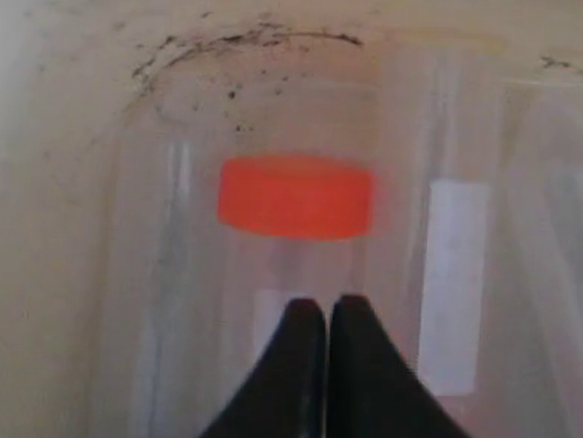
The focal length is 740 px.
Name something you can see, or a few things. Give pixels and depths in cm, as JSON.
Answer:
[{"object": "orange cap", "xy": [298, 197], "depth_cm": 15.6}]

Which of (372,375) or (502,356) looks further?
(502,356)

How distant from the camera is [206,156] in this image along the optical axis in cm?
18.3

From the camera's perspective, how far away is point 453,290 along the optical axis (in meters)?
0.177

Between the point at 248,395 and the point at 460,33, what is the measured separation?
10.1 centimetres

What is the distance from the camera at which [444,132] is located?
0.570ft

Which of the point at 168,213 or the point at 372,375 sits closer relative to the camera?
the point at 372,375

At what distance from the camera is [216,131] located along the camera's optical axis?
7.14 inches

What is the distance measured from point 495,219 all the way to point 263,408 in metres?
0.105

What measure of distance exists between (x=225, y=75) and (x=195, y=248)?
0.044m

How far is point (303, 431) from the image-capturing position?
81 mm

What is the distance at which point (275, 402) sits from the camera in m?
0.087

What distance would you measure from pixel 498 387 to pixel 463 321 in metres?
0.018

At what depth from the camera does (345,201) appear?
6.32 inches

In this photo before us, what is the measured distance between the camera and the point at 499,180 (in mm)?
173

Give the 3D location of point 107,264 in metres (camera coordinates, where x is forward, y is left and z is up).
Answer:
(0.183, 0.044, -0.011)

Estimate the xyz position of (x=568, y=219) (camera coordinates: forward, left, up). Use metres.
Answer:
(0.171, -0.065, 0.000)
